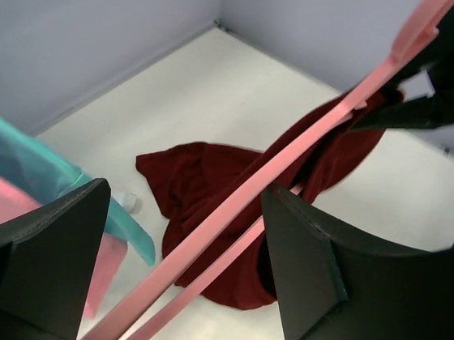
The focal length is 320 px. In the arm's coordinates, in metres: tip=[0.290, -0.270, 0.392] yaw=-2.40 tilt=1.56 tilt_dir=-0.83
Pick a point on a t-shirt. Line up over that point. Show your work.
T-shirt: pixel (198, 178)
Where the gripper would land: (187, 330)
Error right in the picture ≈ 0.013 m
Error up in the picture ≈ 0.228 m
Picture right, in the arm's axes = (cos(yaw), sin(yaw)) = (cos(-2.40), sin(-2.40)) = (-0.737, -0.675)
Picture up, in the arm's axes = (-sin(yaw), cos(yaw)) = (0.675, -0.737)
Move = error right * picture right + error up * picture up = 0.013 * (-0.737, -0.675) + 0.228 * (0.675, -0.737) = (0.144, -0.177) m
Goal = tip + move = (0.290, -0.270) + (0.144, -0.177) = (0.434, -0.447) m
Distance to move = sqrt(0.144^2 + (-0.177)^2) = 0.228 m
Lined up before the move (within 0.02 m)? 0.228 >= 0.02, so no
